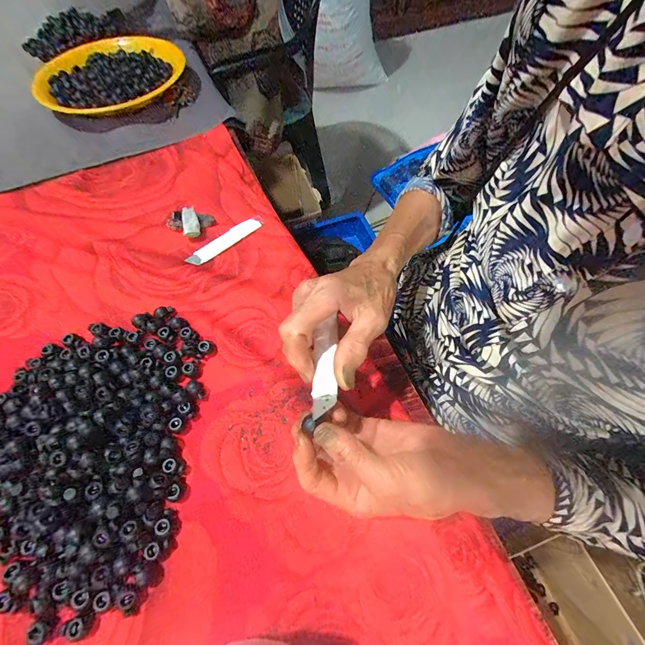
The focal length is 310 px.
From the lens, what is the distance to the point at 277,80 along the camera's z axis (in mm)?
696

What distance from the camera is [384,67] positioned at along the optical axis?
4.537 ft

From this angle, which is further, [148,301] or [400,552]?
[148,301]

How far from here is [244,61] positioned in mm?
619

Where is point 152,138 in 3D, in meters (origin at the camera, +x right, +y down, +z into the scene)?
(-0.285, -0.309, 0.522)

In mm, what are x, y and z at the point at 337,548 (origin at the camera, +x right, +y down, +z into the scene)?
(12, 182, 250)

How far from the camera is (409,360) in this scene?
1.319 feet

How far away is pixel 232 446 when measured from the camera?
0.289 m

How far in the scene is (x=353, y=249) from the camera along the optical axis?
0.729 metres

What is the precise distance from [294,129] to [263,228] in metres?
0.556

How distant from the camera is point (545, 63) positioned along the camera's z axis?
20.8 centimetres

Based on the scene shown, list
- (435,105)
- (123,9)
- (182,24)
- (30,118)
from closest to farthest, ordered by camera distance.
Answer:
(30,118), (182,24), (123,9), (435,105)

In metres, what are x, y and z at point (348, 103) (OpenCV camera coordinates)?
(0.116, -0.980, 1.395)

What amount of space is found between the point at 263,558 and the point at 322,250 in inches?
23.38

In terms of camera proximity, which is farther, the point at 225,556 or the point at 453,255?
the point at 453,255

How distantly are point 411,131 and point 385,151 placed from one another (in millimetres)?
190

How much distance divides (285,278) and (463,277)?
0.642 ft

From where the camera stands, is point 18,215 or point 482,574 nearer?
point 482,574

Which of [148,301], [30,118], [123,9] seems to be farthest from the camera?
[123,9]

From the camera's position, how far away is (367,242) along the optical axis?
0.737 meters

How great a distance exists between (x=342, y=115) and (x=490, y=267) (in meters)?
1.433

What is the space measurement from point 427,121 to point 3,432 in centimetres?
204.6

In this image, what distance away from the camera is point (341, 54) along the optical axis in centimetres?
120.3
